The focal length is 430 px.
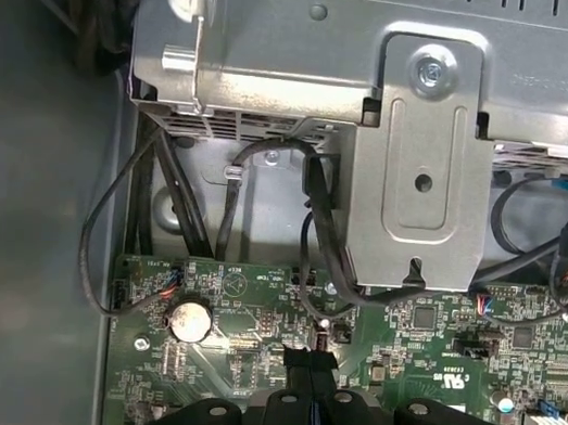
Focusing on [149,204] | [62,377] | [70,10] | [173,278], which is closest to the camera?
[70,10]

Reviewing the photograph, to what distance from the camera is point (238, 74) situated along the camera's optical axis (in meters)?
0.14

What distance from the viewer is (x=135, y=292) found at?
0.22 m

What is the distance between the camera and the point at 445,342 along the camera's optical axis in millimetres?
237

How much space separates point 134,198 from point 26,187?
102 millimetres

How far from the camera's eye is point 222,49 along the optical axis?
0.448 feet

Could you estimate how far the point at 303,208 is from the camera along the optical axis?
240 millimetres

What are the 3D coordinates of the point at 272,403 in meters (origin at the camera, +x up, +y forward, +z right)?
(-0.050, 0.114, -0.003)

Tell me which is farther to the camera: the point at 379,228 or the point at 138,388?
the point at 138,388

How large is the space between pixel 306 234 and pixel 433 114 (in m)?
0.10

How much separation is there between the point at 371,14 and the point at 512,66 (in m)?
0.05

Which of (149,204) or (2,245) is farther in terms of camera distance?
(149,204)

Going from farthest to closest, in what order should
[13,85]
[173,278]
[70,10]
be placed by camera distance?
1. [173,278]
2. [70,10]
3. [13,85]

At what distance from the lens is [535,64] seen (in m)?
0.15

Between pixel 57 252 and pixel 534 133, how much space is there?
17.6 cm

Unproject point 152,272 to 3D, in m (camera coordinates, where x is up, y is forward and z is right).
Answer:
(-0.031, 0.219, -0.067)

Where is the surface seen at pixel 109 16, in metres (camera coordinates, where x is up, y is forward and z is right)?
(0.058, 0.126, -0.052)

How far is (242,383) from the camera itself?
227 mm

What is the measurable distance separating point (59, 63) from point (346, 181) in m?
0.10

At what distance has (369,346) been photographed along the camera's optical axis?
233mm

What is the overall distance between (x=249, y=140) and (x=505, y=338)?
0.18m

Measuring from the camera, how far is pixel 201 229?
23.2cm

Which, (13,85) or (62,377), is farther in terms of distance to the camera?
(62,377)
